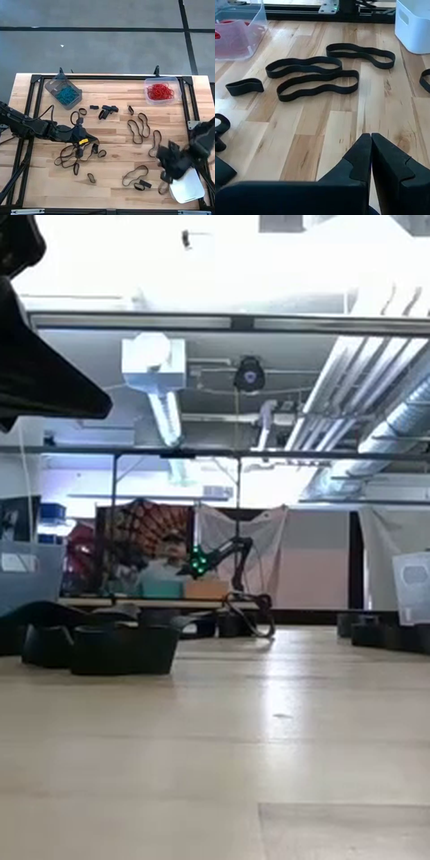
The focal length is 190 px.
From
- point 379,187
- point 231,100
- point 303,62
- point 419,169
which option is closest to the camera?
point 419,169

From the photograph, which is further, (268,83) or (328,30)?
(328,30)

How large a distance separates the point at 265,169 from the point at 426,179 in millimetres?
228

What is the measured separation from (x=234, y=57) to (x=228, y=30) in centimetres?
6.2

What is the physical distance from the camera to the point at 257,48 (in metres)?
0.473

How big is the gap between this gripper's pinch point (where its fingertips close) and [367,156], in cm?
3.5

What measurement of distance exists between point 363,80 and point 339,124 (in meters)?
0.114

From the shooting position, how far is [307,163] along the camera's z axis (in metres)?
0.250

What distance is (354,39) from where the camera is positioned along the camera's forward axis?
0.471m

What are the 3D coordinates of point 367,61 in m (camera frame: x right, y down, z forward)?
(0.095, -0.098, 0.398)

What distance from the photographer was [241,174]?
9.88 inches

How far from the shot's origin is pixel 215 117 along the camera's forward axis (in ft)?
0.973

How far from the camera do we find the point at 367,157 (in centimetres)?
7.2

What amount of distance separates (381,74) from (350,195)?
1.165ft

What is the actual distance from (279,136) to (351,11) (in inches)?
16.55

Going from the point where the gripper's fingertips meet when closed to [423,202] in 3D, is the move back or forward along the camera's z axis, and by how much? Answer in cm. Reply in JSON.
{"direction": "back", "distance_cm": 6.5}

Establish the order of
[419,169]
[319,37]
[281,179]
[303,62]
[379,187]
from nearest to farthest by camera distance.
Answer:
[419,169] < [379,187] < [281,179] < [303,62] < [319,37]

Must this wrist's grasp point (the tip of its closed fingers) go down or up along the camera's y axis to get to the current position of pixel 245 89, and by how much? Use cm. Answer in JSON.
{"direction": "up", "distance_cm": 5.0}

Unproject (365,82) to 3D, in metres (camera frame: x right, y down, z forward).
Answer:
(0.079, -0.047, 0.351)

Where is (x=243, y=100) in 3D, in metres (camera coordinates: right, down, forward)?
(-0.130, -0.011, 0.349)

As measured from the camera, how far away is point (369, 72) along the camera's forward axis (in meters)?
0.371

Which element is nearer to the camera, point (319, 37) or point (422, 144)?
point (422, 144)

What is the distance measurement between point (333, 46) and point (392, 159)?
39.4 centimetres

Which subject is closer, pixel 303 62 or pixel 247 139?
pixel 247 139

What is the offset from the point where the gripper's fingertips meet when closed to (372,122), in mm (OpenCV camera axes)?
(47, 3, 177)

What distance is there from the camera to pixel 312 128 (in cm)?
28.9

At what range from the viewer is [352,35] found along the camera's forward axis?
484 mm
